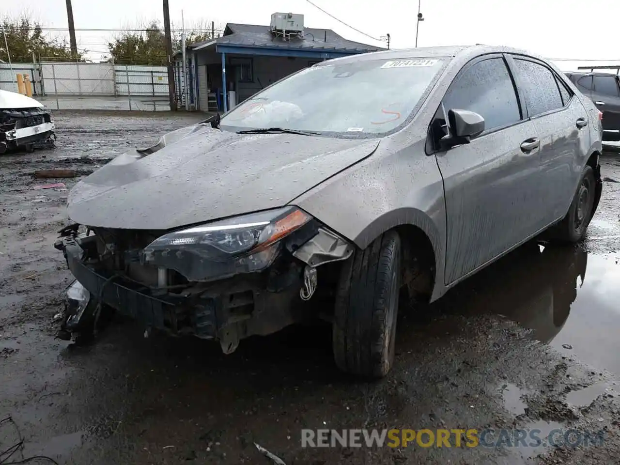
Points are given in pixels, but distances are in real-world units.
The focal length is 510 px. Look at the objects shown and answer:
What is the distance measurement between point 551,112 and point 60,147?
36.1 ft

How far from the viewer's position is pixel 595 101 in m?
12.1

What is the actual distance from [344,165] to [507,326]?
170cm

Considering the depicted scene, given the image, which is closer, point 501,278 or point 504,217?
point 504,217

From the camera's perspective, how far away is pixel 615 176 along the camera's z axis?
8.98 metres

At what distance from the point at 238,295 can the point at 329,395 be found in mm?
746

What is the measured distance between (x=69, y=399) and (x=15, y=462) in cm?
43

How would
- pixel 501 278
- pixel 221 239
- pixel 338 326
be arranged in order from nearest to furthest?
pixel 221 239, pixel 338 326, pixel 501 278

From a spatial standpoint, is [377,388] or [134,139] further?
[134,139]

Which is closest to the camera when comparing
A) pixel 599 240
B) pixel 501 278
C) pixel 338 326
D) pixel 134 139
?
pixel 338 326

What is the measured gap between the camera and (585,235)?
5.32 m

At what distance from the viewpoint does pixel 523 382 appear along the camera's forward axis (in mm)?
2689

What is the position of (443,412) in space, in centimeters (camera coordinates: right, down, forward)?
(63, 84, 242)

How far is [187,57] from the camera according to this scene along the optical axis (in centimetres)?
2825

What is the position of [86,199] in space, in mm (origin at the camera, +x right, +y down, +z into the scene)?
(-1107, -162, 2555)

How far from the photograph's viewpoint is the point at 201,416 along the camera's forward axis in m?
2.34

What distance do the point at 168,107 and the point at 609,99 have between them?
22.9 meters

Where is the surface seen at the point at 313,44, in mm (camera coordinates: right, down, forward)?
(146, -8699, 23797)

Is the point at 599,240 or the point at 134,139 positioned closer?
the point at 599,240

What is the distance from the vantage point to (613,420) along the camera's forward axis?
2396 millimetres

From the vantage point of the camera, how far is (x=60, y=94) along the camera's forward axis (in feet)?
115

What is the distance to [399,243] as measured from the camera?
8.25ft

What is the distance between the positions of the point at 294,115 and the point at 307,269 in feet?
4.67
